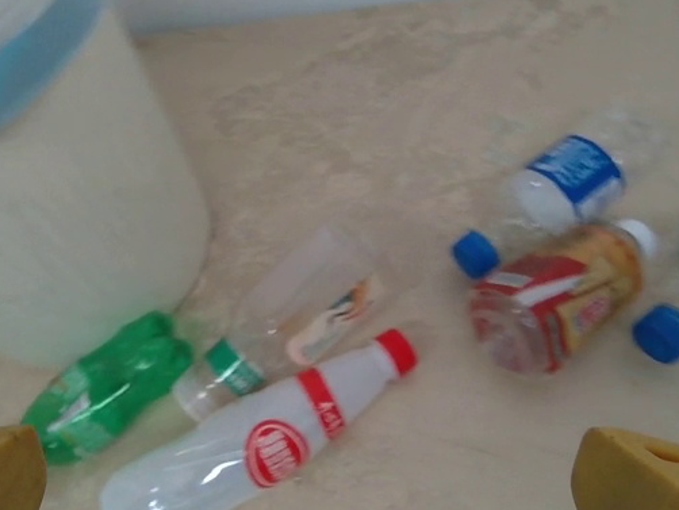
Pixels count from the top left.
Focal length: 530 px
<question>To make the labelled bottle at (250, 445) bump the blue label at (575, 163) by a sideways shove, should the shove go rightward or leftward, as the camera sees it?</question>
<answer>rightward</answer>
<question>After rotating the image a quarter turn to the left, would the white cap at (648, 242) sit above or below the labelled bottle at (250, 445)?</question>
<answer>above</answer>
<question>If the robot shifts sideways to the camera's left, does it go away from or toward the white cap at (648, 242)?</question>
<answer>away from</answer>
